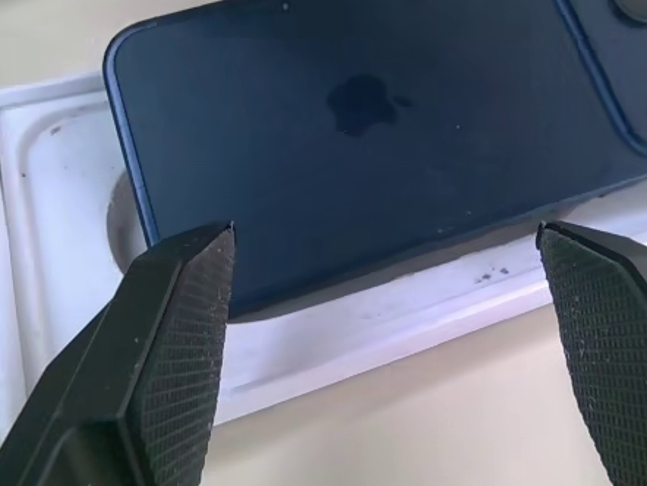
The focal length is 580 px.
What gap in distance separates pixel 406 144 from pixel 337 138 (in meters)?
0.02

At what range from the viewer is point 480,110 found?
0.452ft

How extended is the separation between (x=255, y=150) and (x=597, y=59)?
0.292ft

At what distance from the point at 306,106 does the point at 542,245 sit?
0.206 feet

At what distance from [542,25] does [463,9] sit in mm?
21

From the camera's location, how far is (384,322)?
5.55 inches

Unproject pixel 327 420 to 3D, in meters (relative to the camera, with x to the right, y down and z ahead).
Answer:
(0.001, 0.039, 0.131)

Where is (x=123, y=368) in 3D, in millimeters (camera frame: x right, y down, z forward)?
(-22, 13, 64)

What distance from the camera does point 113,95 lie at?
135mm

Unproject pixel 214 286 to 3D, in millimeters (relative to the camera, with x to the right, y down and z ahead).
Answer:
(-17, 7, 91)

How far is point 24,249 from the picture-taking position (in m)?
0.14

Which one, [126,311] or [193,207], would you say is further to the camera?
[193,207]

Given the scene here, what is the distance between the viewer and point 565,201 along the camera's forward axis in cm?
13.7

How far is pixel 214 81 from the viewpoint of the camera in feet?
0.45

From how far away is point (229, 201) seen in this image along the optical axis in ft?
0.43

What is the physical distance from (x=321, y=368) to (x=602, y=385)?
0.224 feet

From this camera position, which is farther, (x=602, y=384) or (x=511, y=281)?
(x=511, y=281)

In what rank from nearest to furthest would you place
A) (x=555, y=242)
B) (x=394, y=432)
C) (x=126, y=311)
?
(x=126, y=311), (x=555, y=242), (x=394, y=432)

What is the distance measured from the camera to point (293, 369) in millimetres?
134

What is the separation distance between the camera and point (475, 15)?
0.14 m

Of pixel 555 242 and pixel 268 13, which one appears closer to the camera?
pixel 555 242

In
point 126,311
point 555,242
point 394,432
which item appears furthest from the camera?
point 394,432

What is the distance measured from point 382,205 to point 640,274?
67 millimetres
